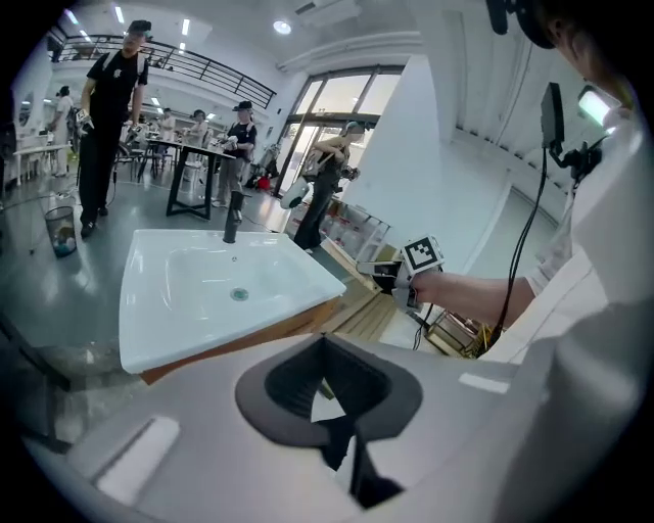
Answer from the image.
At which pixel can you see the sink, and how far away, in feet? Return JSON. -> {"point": [194, 342], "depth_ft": 0.6}
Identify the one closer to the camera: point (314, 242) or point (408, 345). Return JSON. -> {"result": "point (408, 345)"}
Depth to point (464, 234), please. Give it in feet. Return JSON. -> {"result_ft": 5.6}
